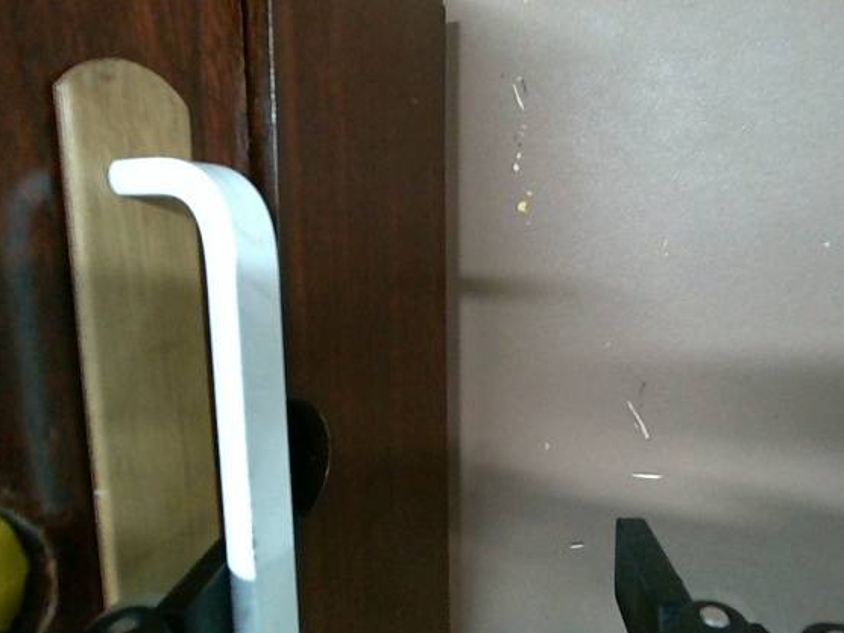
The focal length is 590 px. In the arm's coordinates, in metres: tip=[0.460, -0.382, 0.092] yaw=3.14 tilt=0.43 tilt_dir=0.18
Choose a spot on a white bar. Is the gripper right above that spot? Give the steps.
White bar: pixel (249, 440)
Where the gripper would land: (552, 418)
Error right in the image ≈ -0.015 m
Error up in the image ≈ 0.044 m (measured in the arm's xy plane; from this camera angle, the point appears below the landing spot)
Image right, in the arm's axes = (cos(yaw), sin(yaw)) = (cos(3.14), sin(3.14)) = (-1.000, 0.002)
Image up, in the arm's axes = (-sin(yaw), cos(yaw)) = (-0.002, -1.000)
Move = error right × image right + error up × image up = -0.015 × (-1.000, 0.002) + 0.044 × (-0.002, -1.000) = (0.015, -0.044) m
Goal = tip + move = (0.460, -0.382) + (0.015, -0.044) = (0.475, -0.426) m
Distance to move = √(0.015² + (-0.044)²) = 0.046 m
Lined up (within 0.02 m)? 0.046 ≥ 0.02, so no
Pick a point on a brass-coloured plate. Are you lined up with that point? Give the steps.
Brass-coloured plate: pixel (134, 334)
Where the gripper would land: (552, 418)
Error right in the image ≈ -0.048 m
Error up in the image ≈ 0.064 m
Image right, in the arm's axes = (cos(yaw), sin(yaw)) = (cos(3.14), sin(3.14)) = (-1.000, 0.002)
Image up, in the arm's axes = (-sin(yaw), cos(yaw)) = (-0.002, -1.000)
Move = error right × image right + error up × image up = -0.048 × (-1.000, 0.002) + 0.064 × (-0.002, -1.000) = (0.048, -0.064) m
Goal = tip + move = (0.460, -0.382) + (0.048, -0.064) = (0.508, -0.446) m
Distance to move = √(0.048² + (-0.064)²) = 0.080 m
Lined up (within 0.02 m)? 0.080 ≥ 0.02, so no
